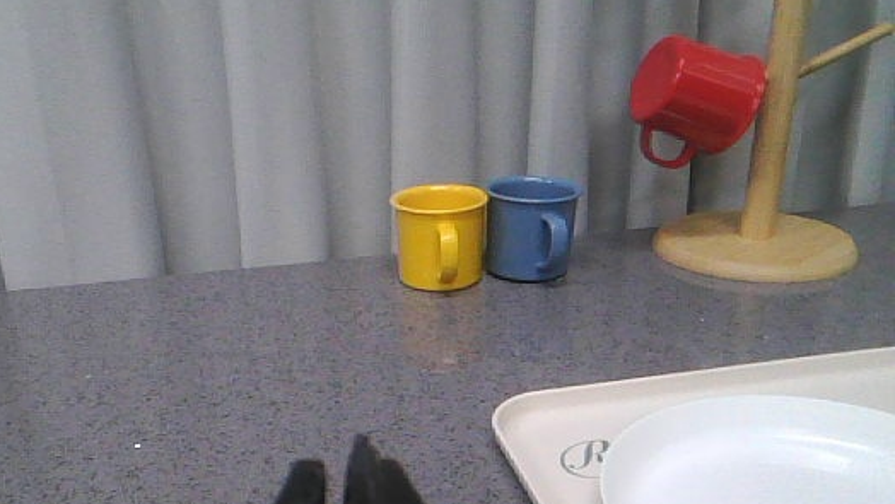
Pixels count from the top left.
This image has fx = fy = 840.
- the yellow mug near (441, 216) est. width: 6.6 centimeters
